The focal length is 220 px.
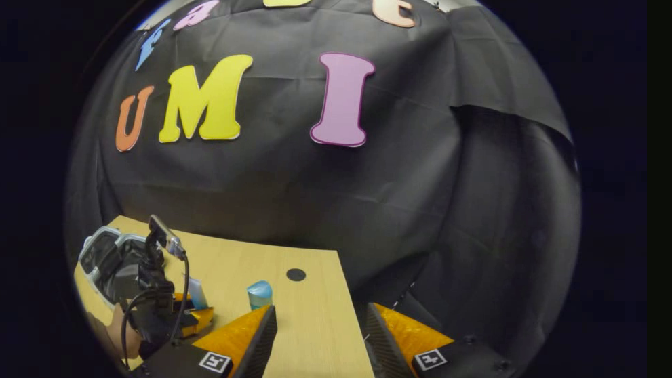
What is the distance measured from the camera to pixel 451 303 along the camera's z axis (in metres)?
0.60

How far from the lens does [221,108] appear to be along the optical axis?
0.55 metres

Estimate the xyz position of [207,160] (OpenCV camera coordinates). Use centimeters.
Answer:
(-40.4, -11.5, 58.1)

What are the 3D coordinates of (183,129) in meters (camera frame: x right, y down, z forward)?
(-0.506, -0.250, 0.558)

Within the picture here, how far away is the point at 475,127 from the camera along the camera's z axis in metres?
0.65

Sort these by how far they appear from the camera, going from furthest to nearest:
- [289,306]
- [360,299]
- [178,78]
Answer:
[360,299] > [178,78] > [289,306]

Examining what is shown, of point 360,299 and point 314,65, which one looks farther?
point 360,299

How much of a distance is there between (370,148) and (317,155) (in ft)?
0.54

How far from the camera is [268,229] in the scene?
668 millimetres

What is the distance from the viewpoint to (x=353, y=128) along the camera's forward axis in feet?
1.94

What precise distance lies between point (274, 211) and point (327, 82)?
0.47 metres

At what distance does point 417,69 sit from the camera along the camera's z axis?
0.61 metres

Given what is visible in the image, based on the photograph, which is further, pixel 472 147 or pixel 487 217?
pixel 472 147

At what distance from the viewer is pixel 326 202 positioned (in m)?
0.67

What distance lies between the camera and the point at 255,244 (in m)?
0.67

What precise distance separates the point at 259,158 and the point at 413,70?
626 mm

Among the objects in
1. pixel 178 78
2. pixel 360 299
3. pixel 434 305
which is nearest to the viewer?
pixel 178 78

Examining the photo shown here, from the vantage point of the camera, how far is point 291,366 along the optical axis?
0.25 metres

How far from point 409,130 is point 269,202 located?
0.53 metres

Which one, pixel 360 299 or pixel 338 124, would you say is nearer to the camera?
pixel 338 124

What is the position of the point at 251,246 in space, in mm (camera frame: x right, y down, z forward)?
(-286, 217, 651)

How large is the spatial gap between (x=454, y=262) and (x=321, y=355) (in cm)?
60.6

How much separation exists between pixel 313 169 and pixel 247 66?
1.477 ft
